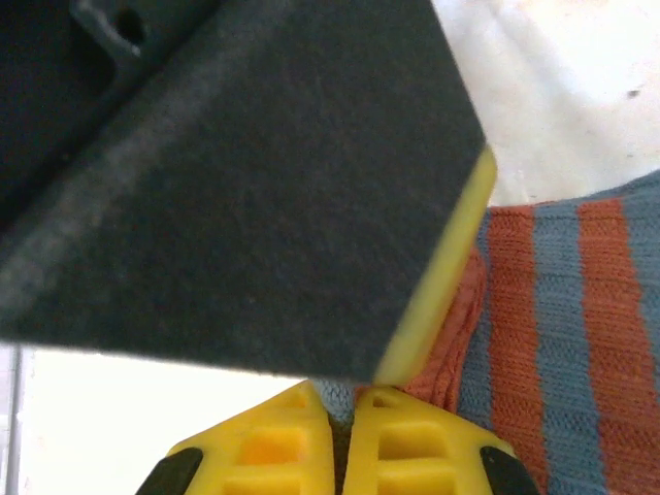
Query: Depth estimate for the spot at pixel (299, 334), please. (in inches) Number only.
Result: 1.7
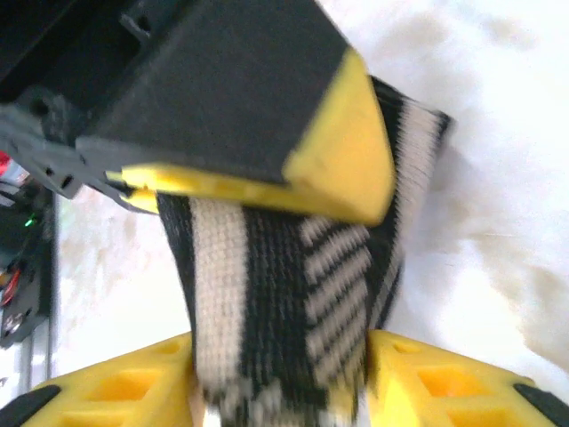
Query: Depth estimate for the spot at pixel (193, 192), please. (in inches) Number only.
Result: 2.8
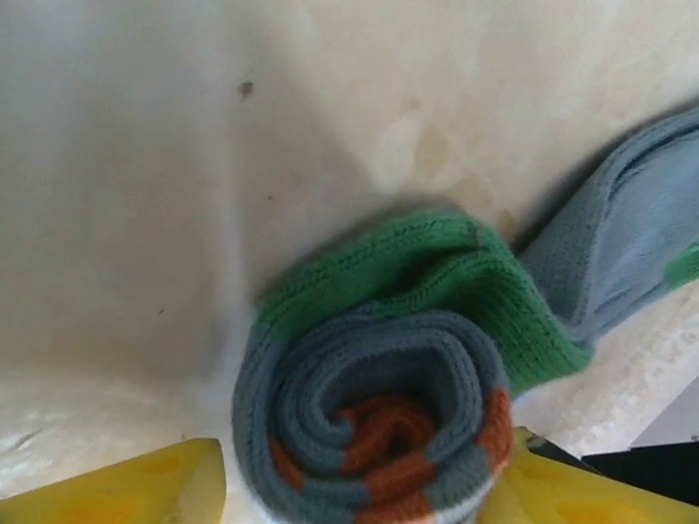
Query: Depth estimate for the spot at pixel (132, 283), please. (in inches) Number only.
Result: 2.6
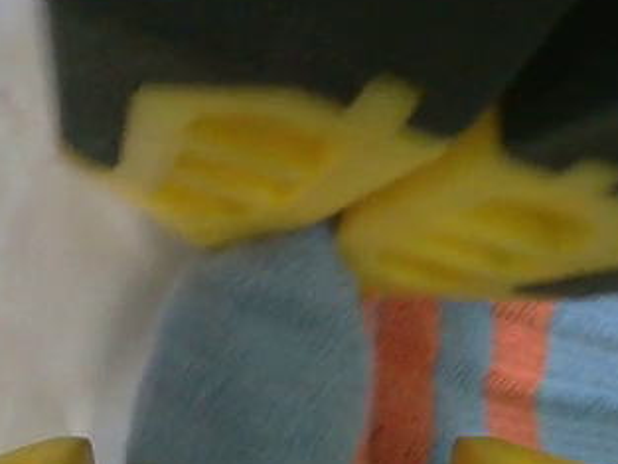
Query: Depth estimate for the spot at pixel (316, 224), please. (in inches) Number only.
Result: 3.2
